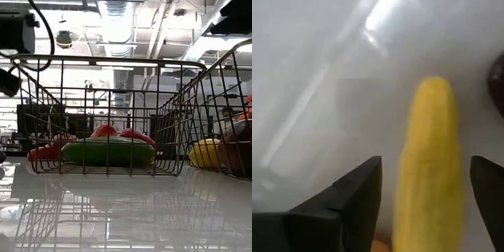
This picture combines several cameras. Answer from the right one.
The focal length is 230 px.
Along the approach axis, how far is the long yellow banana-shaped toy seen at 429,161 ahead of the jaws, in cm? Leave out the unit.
0.9
